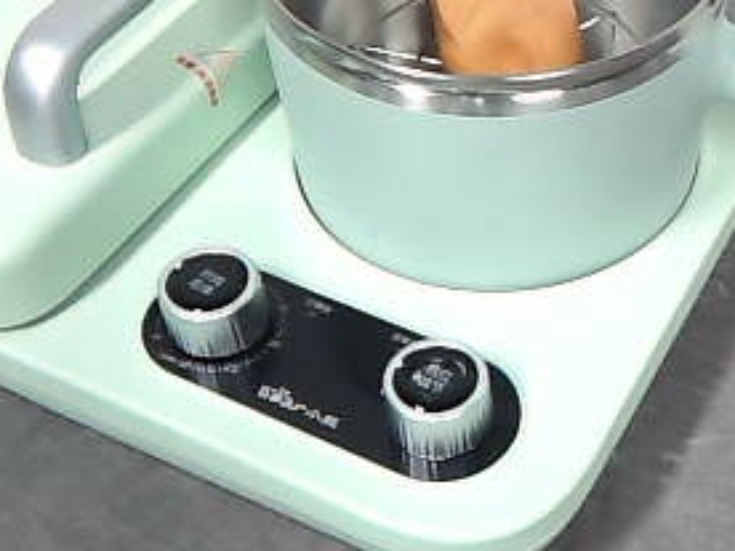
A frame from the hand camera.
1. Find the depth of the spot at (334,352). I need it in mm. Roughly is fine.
399 millimetres
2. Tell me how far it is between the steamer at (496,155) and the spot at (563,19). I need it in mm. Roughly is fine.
62 millimetres
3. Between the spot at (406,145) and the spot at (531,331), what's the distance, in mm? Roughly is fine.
78 millimetres
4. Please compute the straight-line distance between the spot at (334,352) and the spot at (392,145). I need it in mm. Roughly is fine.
73 millimetres
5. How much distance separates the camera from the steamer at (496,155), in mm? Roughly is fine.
365 millimetres
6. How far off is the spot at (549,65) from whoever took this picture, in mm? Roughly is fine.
395 millimetres
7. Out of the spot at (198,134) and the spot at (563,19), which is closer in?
the spot at (563,19)
